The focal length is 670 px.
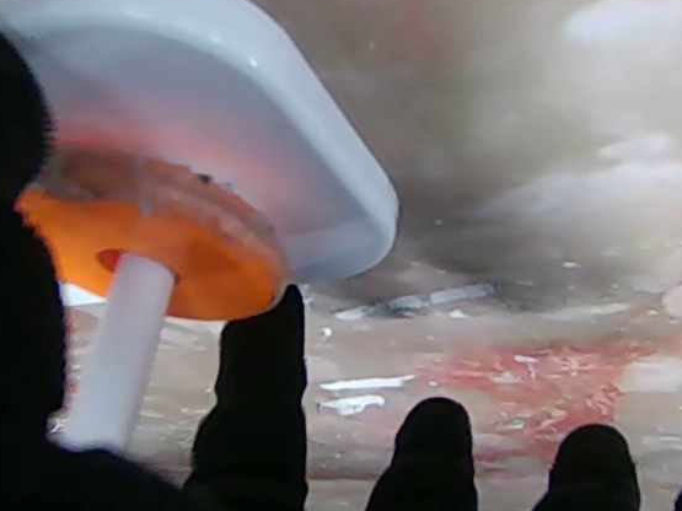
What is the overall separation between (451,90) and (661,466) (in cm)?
28.5

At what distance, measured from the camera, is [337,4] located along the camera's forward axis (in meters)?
0.093

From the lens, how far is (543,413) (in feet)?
0.858

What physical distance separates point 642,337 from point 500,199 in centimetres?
8.3

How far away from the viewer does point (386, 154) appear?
12.0cm

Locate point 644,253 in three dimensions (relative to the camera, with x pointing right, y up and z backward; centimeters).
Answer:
(6.6, 0.0, -14.3)

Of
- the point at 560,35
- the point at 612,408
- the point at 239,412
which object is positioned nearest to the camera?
the point at 560,35

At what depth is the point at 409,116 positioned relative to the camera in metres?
0.112

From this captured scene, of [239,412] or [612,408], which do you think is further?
[612,408]

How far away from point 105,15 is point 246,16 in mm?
18

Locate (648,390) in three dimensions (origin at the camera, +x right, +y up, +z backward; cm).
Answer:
(10.4, -4.5, -22.4)

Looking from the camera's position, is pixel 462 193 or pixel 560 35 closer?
pixel 560 35

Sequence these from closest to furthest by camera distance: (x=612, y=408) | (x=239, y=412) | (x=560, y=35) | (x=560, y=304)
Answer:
(x=560, y=35) → (x=239, y=412) → (x=560, y=304) → (x=612, y=408)

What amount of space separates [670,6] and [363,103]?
1.82 inches

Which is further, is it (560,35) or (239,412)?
(239,412)

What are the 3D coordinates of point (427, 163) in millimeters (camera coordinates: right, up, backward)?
(16, 17, -123)

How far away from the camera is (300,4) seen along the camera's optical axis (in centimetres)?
9.3

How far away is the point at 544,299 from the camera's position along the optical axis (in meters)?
0.169

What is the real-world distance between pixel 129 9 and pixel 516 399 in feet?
0.675

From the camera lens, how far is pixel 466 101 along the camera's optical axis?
108mm

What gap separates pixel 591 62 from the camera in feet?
0.321

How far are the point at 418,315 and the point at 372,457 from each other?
0.698 feet

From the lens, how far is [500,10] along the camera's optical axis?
0.091 meters
